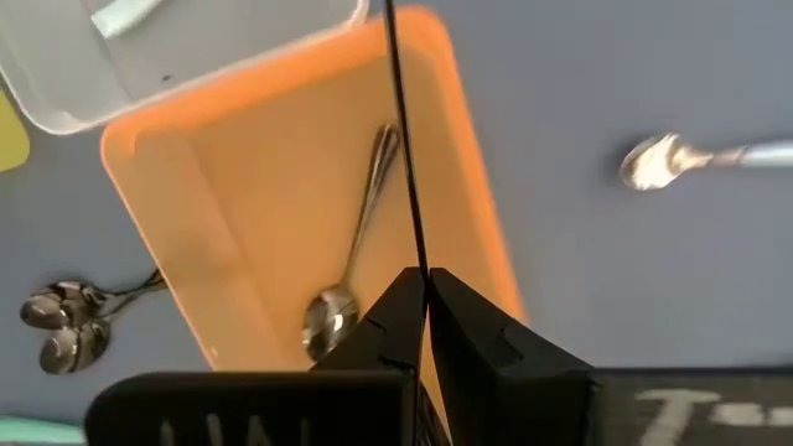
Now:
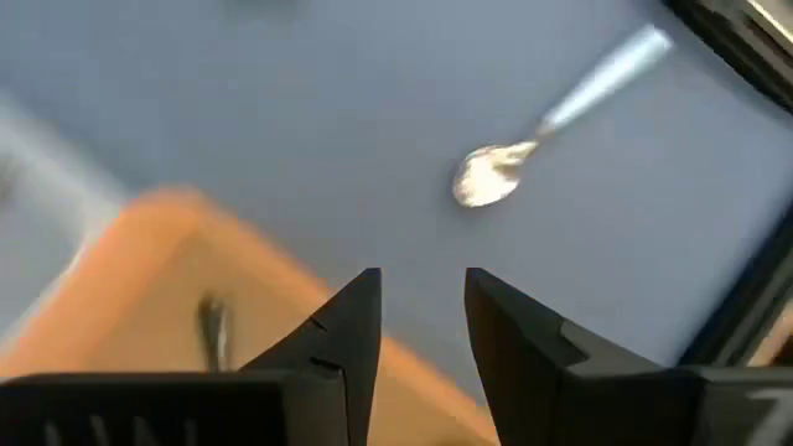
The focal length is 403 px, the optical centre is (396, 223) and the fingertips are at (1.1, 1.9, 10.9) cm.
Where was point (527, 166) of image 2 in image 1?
[688, 173]
